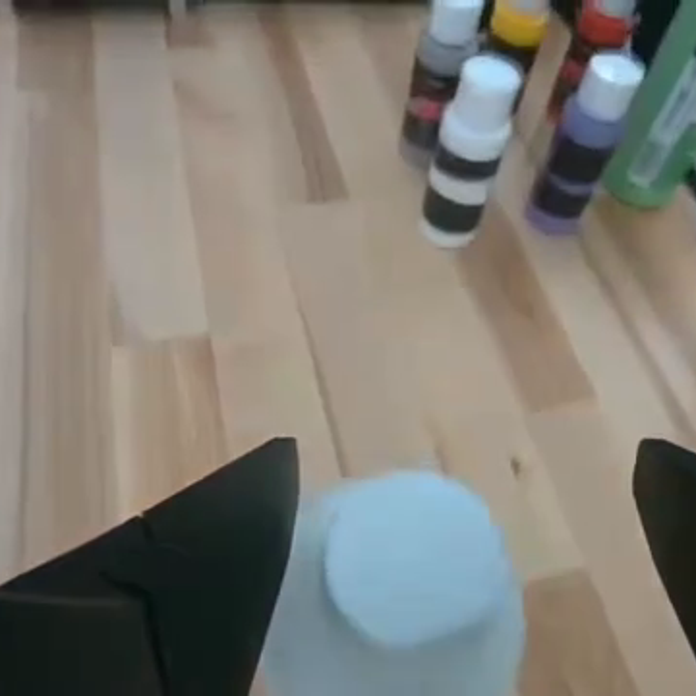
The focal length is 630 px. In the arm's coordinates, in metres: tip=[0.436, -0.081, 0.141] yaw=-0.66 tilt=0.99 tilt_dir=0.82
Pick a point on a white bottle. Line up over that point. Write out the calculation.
White bottle: at (405, 579)
Where the gripper would land: (398, 651)
Error right in the picture ~ -0.013 m
Error up in the picture ~ -0.022 m (as if seen from straight overhead; perspective puts the point's pixel above the landing spot)
Picture right, in the arm's axes = (cos(yaw), sin(yaw)) = (cos(-0.66), sin(-0.66)) = (0.790, -0.613)
Picture up, in the arm's axes = (-sin(yaw), cos(yaw)) = (0.613, 0.790)
Move = error right * picture right + error up * picture up = -0.013 * (0.790, -0.613) + (-0.022) * (0.613, 0.790) = (-0.024, -0.009) m
New position = tip + move = (0.436, -0.081) + (-0.024, -0.009) = (0.412, -0.090) m
Distance to move = sqrt((-0.024)**2 + (-0.009)**2) = 0.026 m
Lined up to begin with (within 0.02 m)? 0.026 >= 0.02, so no
